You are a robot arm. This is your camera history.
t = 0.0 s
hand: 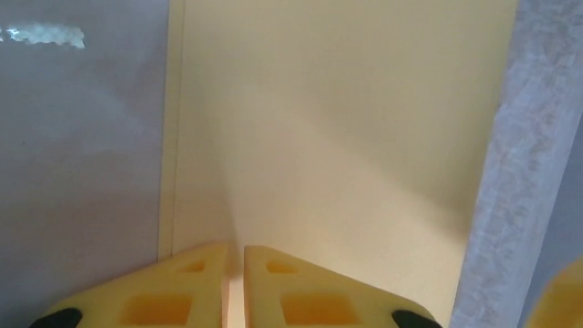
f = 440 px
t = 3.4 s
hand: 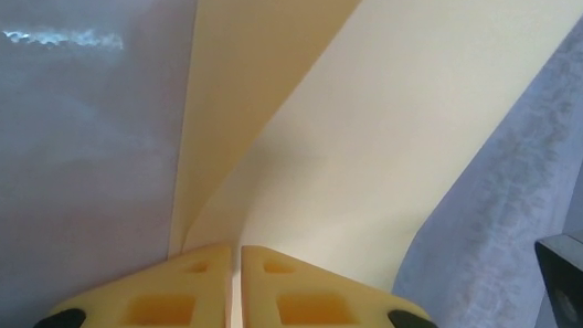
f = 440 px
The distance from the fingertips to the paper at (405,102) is 2.9 inches.
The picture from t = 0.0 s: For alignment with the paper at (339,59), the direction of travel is right.
